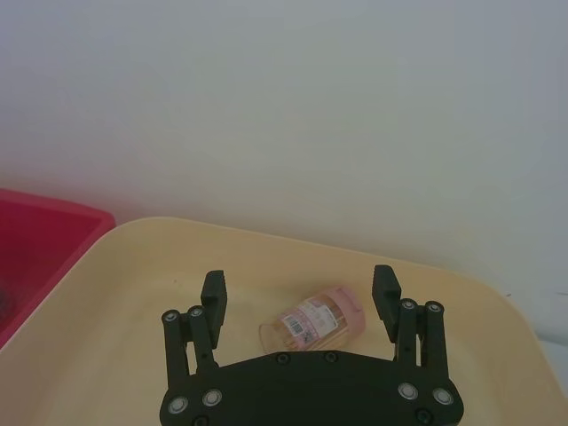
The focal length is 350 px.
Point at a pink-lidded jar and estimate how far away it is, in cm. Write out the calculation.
Location: (328, 319)
Opposite edges: (264, 351), (360, 305)
Size in pixels = √((360 − 264)² + (351 − 305)²) = 106 px
Actual size ≈ 9.2 cm
Depth = focal length × actual size ÷ size in pixels = 350 × 9.2 ÷ 106 = 30.4 cm
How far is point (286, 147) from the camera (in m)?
0.294
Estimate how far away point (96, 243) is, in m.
0.273
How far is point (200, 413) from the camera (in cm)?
9.7
